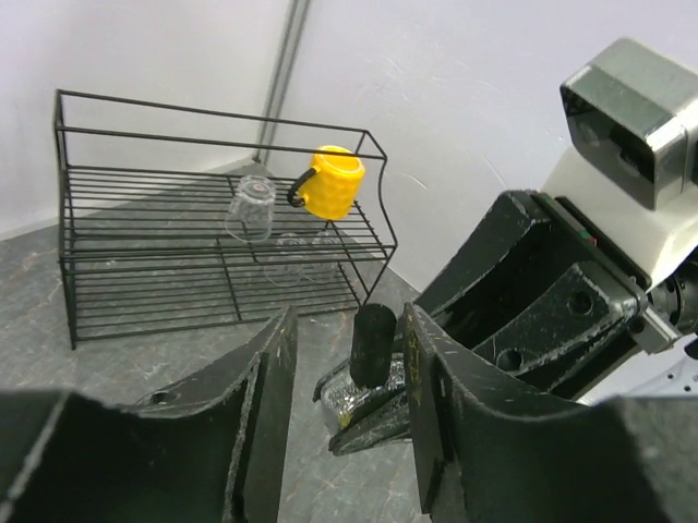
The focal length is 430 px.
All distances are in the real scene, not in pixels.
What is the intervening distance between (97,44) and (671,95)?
26.77 inches

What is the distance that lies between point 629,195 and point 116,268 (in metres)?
0.667

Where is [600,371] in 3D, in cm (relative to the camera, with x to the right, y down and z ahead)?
(9.7, 4.3, 16.8)

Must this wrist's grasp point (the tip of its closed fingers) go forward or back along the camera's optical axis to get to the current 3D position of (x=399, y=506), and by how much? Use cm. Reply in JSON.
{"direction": "forward", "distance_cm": 39.5}

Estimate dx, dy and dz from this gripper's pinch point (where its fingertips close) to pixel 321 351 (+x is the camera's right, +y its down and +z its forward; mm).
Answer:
(-51, 119, 519)

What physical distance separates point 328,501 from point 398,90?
0.661 metres

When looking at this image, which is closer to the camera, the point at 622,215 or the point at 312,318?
the point at 622,215

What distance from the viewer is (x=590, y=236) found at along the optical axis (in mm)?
160

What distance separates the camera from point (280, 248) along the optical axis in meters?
0.685

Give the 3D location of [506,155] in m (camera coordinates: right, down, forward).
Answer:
(0.251, -0.179, 0.706)

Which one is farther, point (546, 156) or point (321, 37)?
point (321, 37)

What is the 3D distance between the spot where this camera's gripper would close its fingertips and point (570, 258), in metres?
0.085

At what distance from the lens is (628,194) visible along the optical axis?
0.151 metres

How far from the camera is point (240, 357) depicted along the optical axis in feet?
0.323

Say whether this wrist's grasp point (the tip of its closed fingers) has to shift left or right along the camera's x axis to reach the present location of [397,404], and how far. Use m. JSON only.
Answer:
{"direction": "right", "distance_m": 0.018}

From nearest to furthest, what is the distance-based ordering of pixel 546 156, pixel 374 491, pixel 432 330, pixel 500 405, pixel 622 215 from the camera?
pixel 500 405 < pixel 432 330 < pixel 622 215 < pixel 374 491 < pixel 546 156

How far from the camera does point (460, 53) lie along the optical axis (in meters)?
0.685

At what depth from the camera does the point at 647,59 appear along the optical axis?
0.415 feet

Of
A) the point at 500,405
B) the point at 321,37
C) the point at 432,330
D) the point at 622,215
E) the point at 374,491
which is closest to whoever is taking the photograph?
the point at 500,405

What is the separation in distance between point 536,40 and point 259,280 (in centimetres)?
56.5

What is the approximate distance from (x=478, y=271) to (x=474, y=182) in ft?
2.027

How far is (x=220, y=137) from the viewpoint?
87.9 centimetres

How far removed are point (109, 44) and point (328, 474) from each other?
652mm

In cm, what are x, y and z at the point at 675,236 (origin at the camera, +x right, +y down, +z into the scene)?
(10.7, -0.9, 14.1)

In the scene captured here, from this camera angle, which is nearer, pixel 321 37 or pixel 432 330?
pixel 432 330

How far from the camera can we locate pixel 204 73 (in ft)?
2.440

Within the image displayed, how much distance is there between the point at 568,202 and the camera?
0.171 meters
